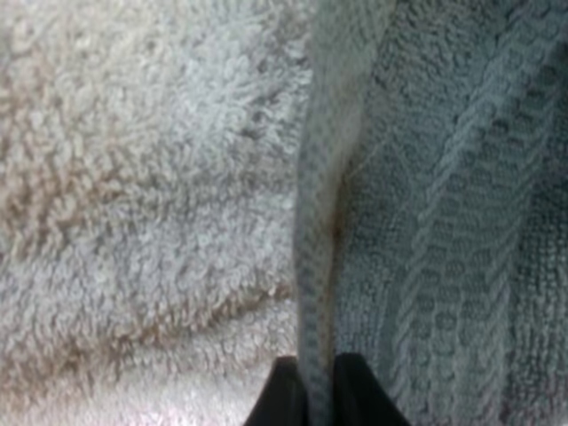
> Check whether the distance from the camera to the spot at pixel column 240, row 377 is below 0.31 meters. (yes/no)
yes
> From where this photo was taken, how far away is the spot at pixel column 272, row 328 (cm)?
roughly 12.5 centimeters
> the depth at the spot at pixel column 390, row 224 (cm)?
roughly 11.8 centimeters
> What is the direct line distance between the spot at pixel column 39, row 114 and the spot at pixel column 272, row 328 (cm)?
roughly 6.7 centimeters
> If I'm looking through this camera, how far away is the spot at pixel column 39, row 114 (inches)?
roughly 3.3 inches
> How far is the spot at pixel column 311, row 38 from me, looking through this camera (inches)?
roughly 3.9 inches
